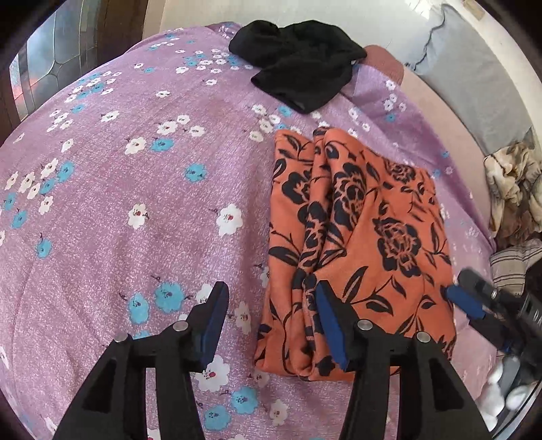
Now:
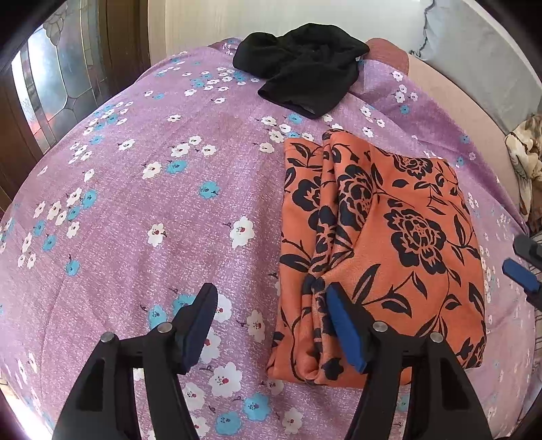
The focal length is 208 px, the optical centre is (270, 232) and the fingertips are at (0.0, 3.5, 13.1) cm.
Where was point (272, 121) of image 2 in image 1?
[263, 110]
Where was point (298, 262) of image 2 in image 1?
[288, 255]
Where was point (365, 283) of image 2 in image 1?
[354, 283]
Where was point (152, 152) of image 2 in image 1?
[137, 126]
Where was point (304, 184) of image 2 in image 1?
[294, 177]
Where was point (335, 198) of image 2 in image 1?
[326, 195]
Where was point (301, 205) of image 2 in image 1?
[291, 198]
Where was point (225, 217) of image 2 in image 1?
[211, 202]
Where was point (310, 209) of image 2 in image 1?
[299, 203]
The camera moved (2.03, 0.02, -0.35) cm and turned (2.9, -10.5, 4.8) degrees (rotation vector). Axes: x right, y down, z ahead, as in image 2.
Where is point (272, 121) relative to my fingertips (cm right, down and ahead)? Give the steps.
Same point in image 1: (263, 110)
Lens distortion: too large to triangulate
Estimated depth ≈ 26.6 cm
Right of the camera ≈ 0.4 cm
Down from the camera ≈ -15.9 cm
From the fingertips = (right, down, depth) - fingertips = (0.4, -15.9, 26.6) - (0.0, 3.5, 13.1) = (0.4, -19.4, 13.5) cm
Between the fingers? no
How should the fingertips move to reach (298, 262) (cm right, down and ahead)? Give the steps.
Same point in image 1: (288, 255)
Lens distortion: small
With the camera's turn undone = (288, 255) rotated by (-2.9, 10.5, -4.8) degrees = (330, 263)
Shift in x = 330 - 298 = 32 px
Pixels from centre = 330 - 270 = 60 px
Depth = (focal length · move right - pixels from centre · move ahead) / shift = (208 · 2.03 - 60 · (-0.35)) / 32 = (422.24 - (-21)) / 32 = 443.24 / 32 = 13.9 cm
Right of the camera = (x - centre x) · depth / focal length = (298 - 270) · 13.9 / 208 = 1.9 cm
Down from the camera = (y - centre y) · depth / focal length = (262 - 232) · 13.9 / 208 = 2.0 cm
From the fingertips = (right, down, depth) - fingertips = (1.9, 2.0, 13.9) - (0.0, 3.5, 13.1) = (1.9, -1.5, 0.8) cm
Between the fingers? maybe
